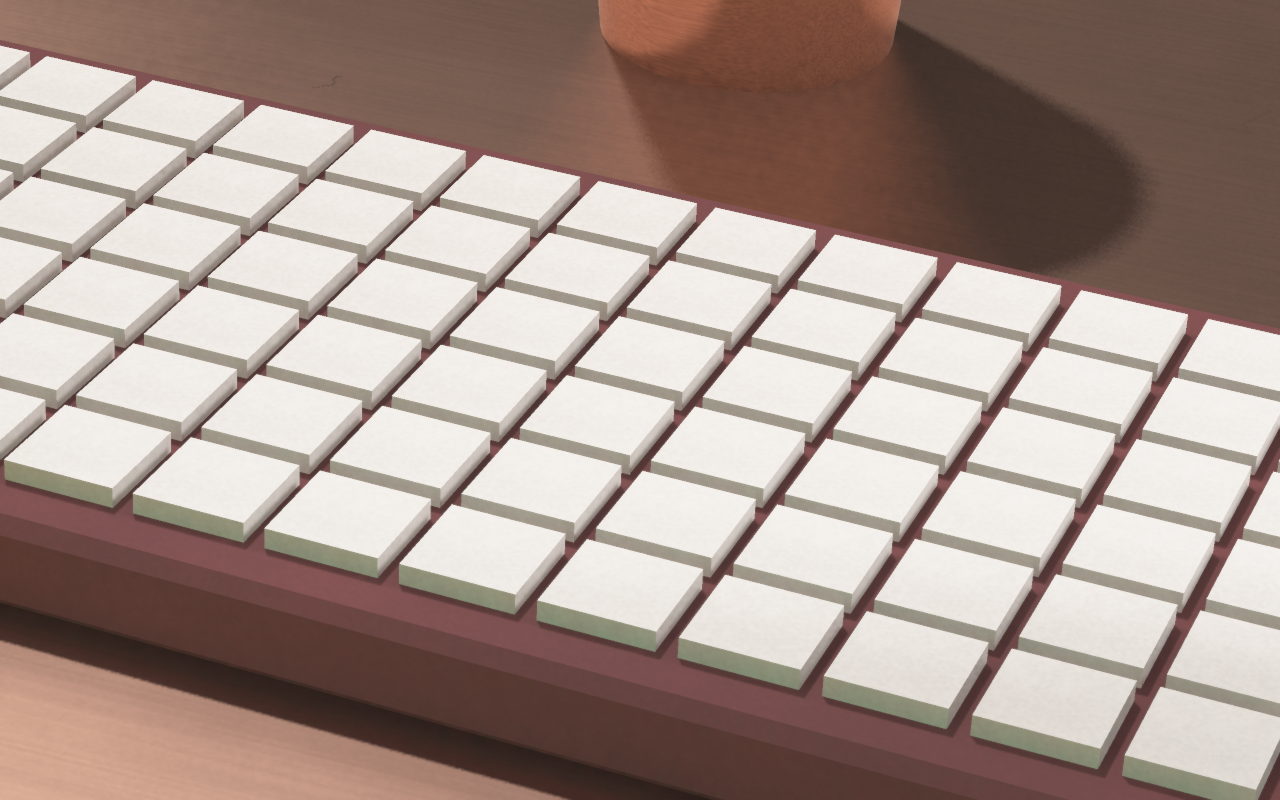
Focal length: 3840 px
Of the surface at 1156,670 and the surface at 408,55, the camera is closer to the surface at 1156,670.
The camera depth at the surface at 925,579 is 488 millimeters.
The distance of the surface at 787,354 from the surface at 733,518 is about 48 millimeters.
The camera is separated from the surface at 733,518 by 498 millimeters.
The surface at 82,556 is at a depth of 492 millimeters.
Along the camera's viewing axis, the surface at 787,354 is 540 millimeters out.
Measured from the camera, the surface at 911,397 is 528 millimeters away.
